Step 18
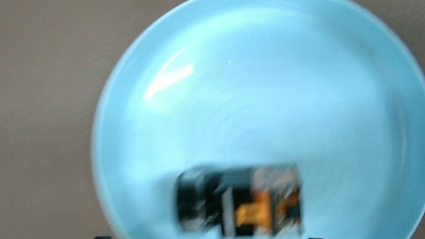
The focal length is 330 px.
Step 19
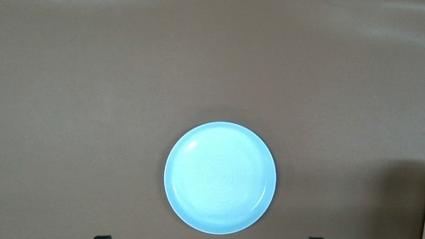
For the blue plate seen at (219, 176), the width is 187 mm.
